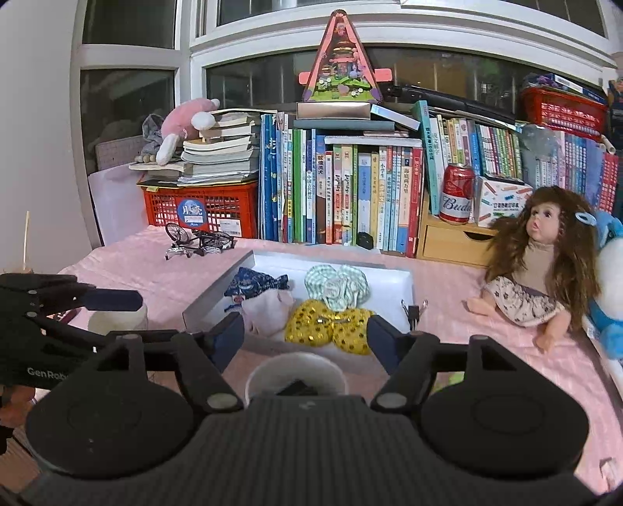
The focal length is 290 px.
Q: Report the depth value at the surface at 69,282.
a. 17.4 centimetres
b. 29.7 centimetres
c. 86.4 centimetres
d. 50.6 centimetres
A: a
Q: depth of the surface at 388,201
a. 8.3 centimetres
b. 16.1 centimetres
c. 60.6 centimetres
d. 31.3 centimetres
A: c
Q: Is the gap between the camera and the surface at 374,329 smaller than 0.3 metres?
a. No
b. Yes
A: b
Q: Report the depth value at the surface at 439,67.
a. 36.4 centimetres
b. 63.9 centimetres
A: b
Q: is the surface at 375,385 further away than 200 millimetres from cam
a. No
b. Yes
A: b
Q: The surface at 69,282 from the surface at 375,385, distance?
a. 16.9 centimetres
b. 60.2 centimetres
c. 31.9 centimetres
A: c
